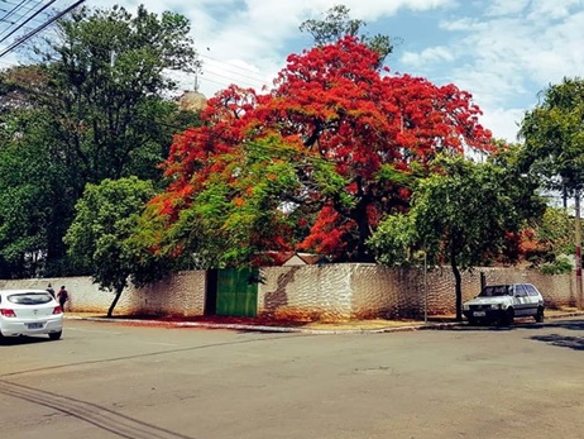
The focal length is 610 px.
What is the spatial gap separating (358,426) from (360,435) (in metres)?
0.41

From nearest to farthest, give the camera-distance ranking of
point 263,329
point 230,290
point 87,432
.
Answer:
point 87,432
point 263,329
point 230,290

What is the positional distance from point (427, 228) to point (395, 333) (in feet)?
14.7

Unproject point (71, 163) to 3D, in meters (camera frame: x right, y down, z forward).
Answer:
(-15.39, -3.89, 42.80)

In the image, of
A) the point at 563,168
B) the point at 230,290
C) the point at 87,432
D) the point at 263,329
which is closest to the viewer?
the point at 87,432

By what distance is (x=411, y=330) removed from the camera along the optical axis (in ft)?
70.1

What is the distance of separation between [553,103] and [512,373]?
13034mm

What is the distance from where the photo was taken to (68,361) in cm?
1398

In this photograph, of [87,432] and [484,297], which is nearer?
[87,432]

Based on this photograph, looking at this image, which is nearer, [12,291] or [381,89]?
[12,291]

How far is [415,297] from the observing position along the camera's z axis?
2651 cm

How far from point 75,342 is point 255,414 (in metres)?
11.9

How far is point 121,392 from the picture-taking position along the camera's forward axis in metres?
9.76

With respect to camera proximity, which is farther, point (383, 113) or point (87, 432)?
point (383, 113)

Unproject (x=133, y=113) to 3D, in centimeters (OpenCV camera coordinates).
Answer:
(-1091, -731, 4204)

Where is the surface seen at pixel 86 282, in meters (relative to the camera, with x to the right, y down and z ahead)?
(-12.31, 3.77, 37.02)

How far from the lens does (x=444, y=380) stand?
34.1 feet

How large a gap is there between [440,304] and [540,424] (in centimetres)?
2174

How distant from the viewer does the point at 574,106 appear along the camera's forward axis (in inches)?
797

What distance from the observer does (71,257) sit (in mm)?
40902

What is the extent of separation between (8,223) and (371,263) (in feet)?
92.0

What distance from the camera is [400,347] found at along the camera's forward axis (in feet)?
50.6

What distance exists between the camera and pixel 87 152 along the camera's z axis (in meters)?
43.5
